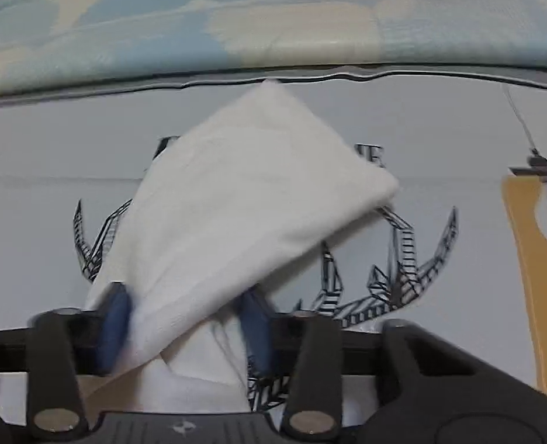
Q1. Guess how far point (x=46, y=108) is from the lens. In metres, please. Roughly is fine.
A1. 0.28 metres

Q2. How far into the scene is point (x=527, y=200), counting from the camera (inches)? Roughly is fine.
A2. 7 inches

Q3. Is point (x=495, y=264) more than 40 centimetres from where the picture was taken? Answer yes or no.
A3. no

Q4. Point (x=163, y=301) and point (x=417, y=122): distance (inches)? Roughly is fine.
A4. 7 inches

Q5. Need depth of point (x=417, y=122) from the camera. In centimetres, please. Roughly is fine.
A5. 23 centimetres

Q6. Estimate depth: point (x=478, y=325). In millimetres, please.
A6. 157 millimetres

